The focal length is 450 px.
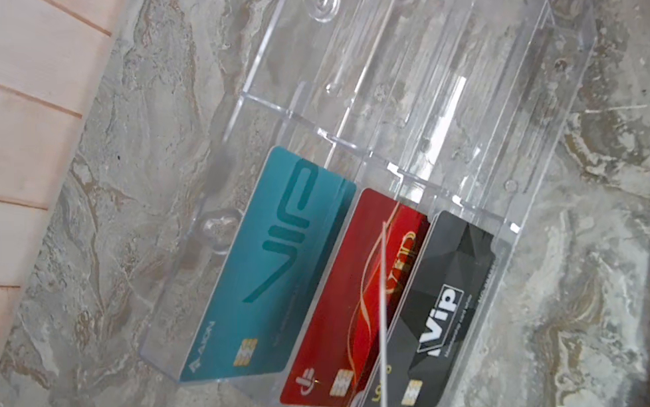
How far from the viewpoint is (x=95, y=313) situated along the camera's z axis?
0.34 metres

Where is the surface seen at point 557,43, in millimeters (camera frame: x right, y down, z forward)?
(119, -76, 211)

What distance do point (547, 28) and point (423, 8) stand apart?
0.230 feet

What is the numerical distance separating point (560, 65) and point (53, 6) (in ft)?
1.21

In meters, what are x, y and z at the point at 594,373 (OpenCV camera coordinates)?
(0.121, 0.071, 0.186)

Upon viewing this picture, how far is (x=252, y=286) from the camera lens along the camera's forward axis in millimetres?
180

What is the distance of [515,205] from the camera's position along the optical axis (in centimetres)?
21.0

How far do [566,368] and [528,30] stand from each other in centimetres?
15.7

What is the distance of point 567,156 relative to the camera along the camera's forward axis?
20.2cm

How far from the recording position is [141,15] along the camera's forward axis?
0.36 m

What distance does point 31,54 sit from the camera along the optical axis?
1.212 ft

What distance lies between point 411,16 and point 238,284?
17.1 centimetres

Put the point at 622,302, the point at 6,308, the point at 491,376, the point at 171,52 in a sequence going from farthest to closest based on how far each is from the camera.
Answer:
the point at 6,308 > the point at 171,52 > the point at 491,376 > the point at 622,302

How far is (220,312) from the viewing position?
0.570 ft

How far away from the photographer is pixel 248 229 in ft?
0.56

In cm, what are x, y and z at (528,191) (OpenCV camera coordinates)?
(10.1, -0.5, 20.8)

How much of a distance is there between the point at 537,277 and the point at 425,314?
0.06 metres

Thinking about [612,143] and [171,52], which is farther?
[171,52]

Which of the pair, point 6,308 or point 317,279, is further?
point 6,308

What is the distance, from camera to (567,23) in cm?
21.0

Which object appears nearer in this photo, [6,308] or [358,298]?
[358,298]

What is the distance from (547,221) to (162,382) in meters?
0.25

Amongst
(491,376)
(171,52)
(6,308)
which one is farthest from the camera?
(6,308)
